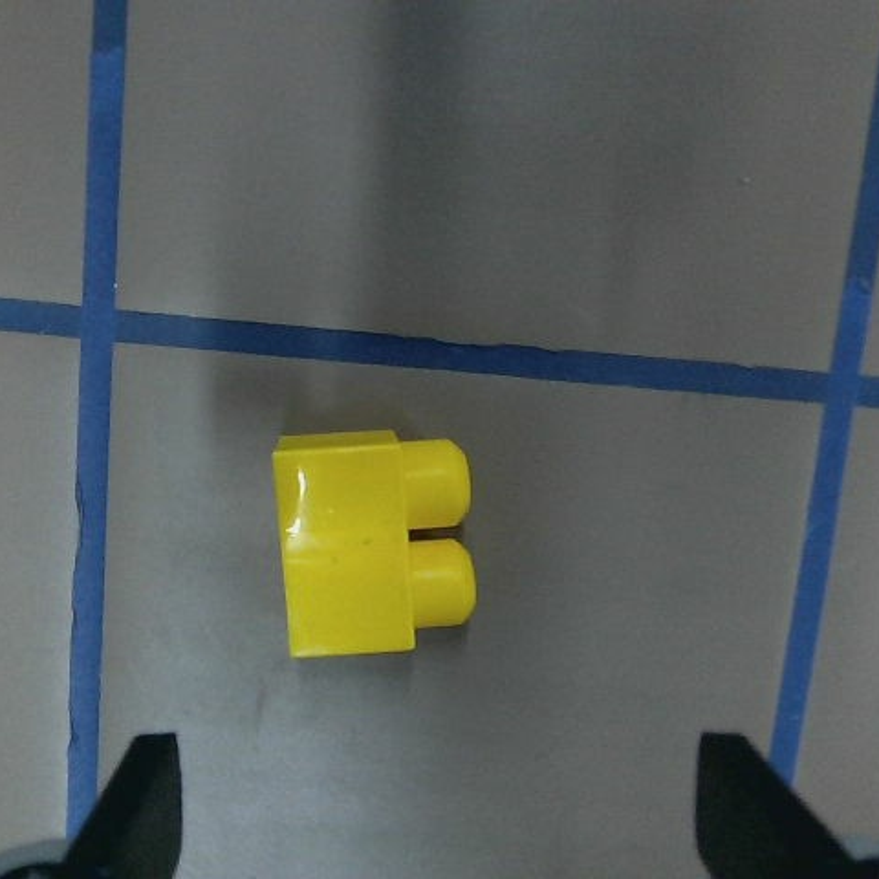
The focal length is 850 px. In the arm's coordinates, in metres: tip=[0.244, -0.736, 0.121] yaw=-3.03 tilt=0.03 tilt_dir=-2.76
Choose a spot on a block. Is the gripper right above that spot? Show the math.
Block: pixel (365, 570)
Spot straight below the gripper: (413, 608)
Gap right in the picture: about -0.014 m
Gap up in the picture: about 0.013 m
Picture right, in the arm's axes = (cos(yaw), sin(yaw)) = (cos(-3.03), sin(-3.03)) = (-0.994, -0.111)
Picture up, in the arm's axes = (-sin(yaw), cos(yaw)) = (0.111, -0.994)
Move = gap right * picture right + gap up * picture up = -0.014 * (-0.994, -0.111) + 0.013 * (0.111, -0.994) = (0.015, -0.011) m
Target = tip + move = (0.244, -0.736) + (0.015, -0.011) = (0.259, -0.747) m
Length of the move = sqrt(0.015^2 + (-0.011)^2) = 0.019 m
Lined up (within 0.02 m)? 0.019 < 0.02, so yes
